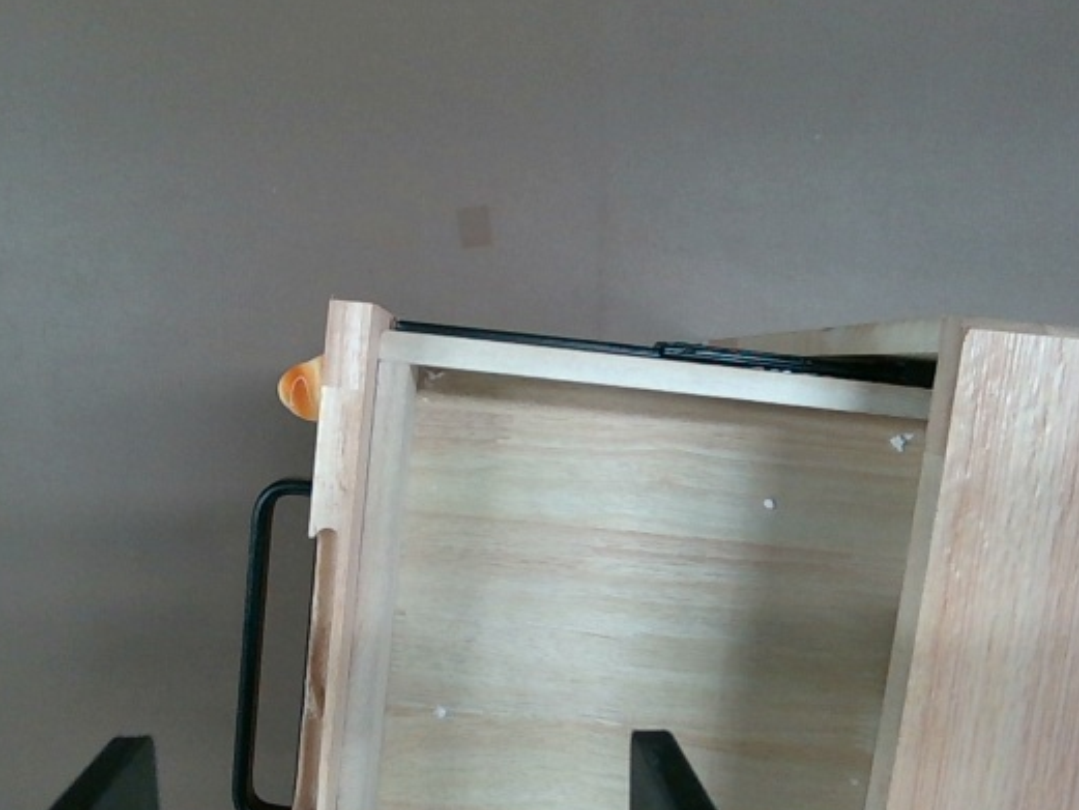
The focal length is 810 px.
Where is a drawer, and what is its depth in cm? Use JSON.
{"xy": [580, 547], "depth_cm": 40.9}
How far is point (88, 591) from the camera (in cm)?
63.9
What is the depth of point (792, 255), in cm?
60.2
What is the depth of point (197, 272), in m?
0.612
